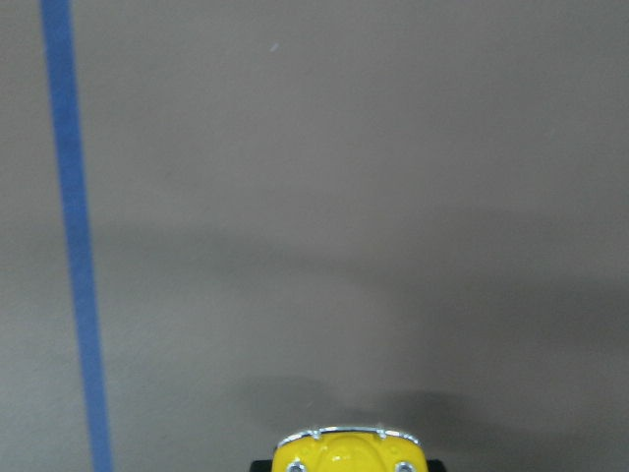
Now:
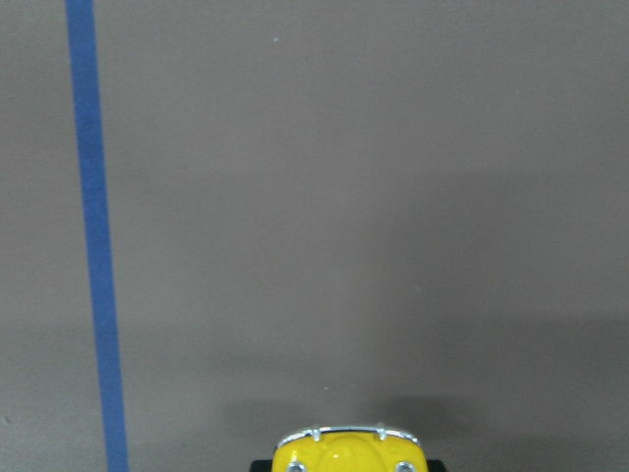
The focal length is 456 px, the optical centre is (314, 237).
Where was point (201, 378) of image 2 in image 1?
[198, 371]
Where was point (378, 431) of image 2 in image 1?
moved
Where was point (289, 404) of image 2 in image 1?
[282, 407]
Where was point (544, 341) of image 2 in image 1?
[557, 384]
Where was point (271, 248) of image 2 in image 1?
[278, 257]
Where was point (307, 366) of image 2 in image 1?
[303, 374]
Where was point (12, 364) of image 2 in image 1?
[16, 335]
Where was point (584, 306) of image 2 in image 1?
[608, 355]
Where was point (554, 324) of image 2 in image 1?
[571, 369]
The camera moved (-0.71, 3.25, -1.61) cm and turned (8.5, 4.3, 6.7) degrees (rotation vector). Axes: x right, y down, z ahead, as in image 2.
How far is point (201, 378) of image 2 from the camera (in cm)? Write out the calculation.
Same point in image 1: (198, 371)
Lens distortion: small
With the camera's turn undone = (198, 371) rotated by (-8.5, -4.3, -6.7) degrees = (175, 468)
Disparity in y = 468 − 378 = 90 px
Pixels from centre = 468 − 237 = 231 px
Depth = (focal length × move down − pixels from centre × move ahead) ÷ disparity = (456 × 3.25 − 231 × (-1.61)) ÷ 90 = (1482 − (-371.91)) ÷ 90 = 1853.91 ÷ 90 = 20.6 cm
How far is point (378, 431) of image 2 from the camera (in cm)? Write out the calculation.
Same point in image 1: it moved, so can't triangulate
Estimated depth ≈ 14.3 cm
